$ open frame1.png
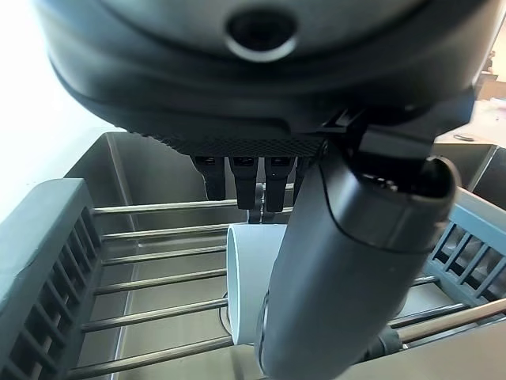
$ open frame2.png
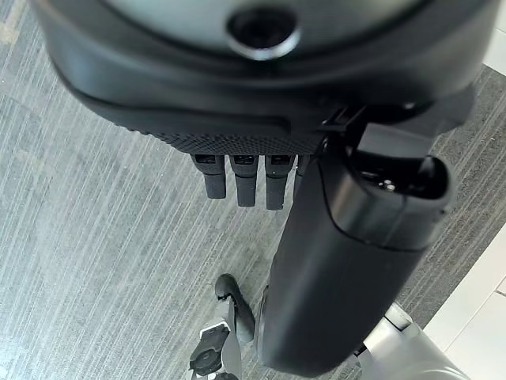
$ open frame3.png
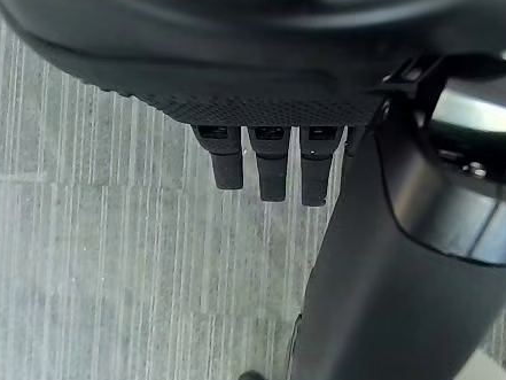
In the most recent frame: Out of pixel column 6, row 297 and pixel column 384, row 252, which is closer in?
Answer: pixel column 384, row 252
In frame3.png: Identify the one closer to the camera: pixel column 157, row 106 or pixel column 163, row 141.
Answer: pixel column 157, row 106
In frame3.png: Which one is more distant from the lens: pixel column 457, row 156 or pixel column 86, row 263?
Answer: pixel column 86, row 263
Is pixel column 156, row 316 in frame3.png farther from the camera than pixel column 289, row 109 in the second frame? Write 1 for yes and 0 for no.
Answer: 1
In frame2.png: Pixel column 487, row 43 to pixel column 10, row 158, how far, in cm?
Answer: 100.4 centimeters
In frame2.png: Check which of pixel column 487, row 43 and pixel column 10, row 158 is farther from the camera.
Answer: pixel column 10, row 158
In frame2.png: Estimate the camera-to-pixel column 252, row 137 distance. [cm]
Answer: 7.7 centimeters
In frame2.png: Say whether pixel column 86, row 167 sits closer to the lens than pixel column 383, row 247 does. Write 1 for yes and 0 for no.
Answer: 0
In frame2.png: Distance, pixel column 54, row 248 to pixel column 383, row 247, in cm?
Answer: 90.8 centimeters
